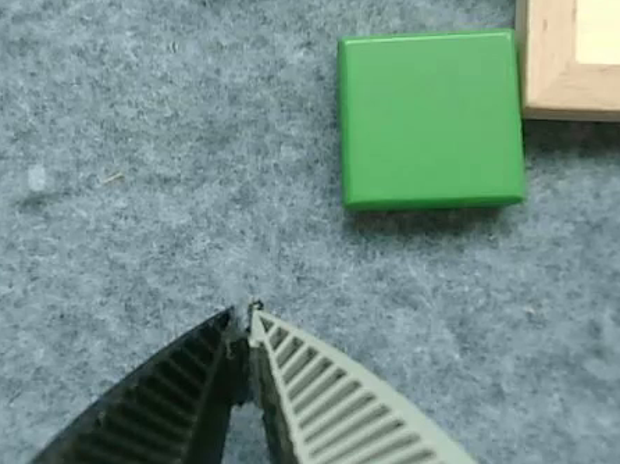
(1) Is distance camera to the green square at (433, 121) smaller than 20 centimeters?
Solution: Yes
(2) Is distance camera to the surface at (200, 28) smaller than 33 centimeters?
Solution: Yes
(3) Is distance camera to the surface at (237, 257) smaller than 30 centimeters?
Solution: Yes
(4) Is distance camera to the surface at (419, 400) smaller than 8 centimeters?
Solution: No
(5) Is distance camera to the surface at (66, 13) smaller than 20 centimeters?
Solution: Yes
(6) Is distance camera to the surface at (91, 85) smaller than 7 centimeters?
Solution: No
